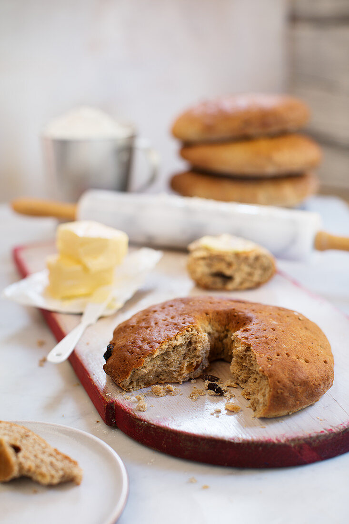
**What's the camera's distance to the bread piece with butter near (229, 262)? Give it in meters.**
0.789 m

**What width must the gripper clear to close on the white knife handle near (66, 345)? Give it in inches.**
0.5 in

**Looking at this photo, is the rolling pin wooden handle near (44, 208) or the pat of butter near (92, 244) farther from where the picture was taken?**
the rolling pin wooden handle

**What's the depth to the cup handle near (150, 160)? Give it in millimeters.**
1076 mm

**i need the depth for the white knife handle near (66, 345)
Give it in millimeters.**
676 mm

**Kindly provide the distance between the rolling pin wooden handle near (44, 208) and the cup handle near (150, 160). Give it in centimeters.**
18.3 cm

